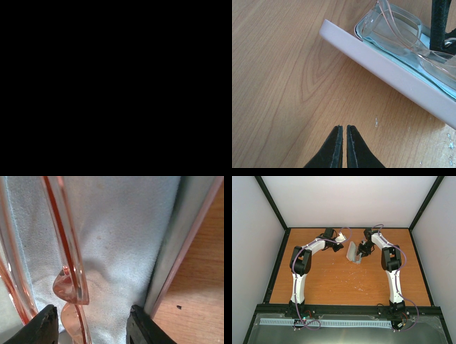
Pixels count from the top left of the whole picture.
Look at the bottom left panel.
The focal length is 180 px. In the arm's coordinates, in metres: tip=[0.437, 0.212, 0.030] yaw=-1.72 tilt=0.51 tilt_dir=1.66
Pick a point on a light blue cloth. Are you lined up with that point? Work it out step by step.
Light blue cloth: at (128, 208)
Spot straight below the gripper: (99, 301)
Gap right in the image ≈ 0.009 m
Gap up in the image ≈ 0.054 m
Image right, in the arm's axes = (cos(yaw), sin(yaw)) = (cos(-1.72), sin(-1.72)) = (-0.149, -0.989)
Image up, in the arm's axes = (-sin(yaw), cos(yaw)) = (0.989, -0.149)
Move = gap right · image right + gap up · image up = 0.009 · (-0.149, -0.989) + 0.054 · (0.989, -0.149) = (0.052, -0.017) m
New position = tip + move = (0.437, 0.212) + (0.052, -0.017) = (0.489, 0.195) m
Distance to move = √(0.052² + (-0.017)²) = 0.055 m
Lined up (within 0.02 m)? 0.055 ≥ 0.02, so no
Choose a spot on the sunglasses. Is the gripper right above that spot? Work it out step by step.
Sunglasses: at (64, 245)
Spot straight below the gripper: (99, 301)
Gap right in the image ≈ -0.019 m
Gap up in the image ≈ 0.032 m
Image right, in the arm's axes = (cos(yaw), sin(yaw)) = (cos(-1.72), sin(-1.72)) = (-0.149, -0.989)
Image up, in the arm's axes = (-sin(yaw), cos(yaw)) = (0.989, -0.149)
Move = gap right · image right + gap up · image up = -0.019 · (-0.149, -0.989) + 0.032 · (0.989, -0.149) = (0.034, 0.014) m
New position = tip + move = (0.437, 0.212) + (0.034, 0.014) = (0.471, 0.226) m
Distance to move = √(0.034² + 0.014²) = 0.037 m
Lined up (within 0.02 m)? 0.037 ≥ 0.02, so no
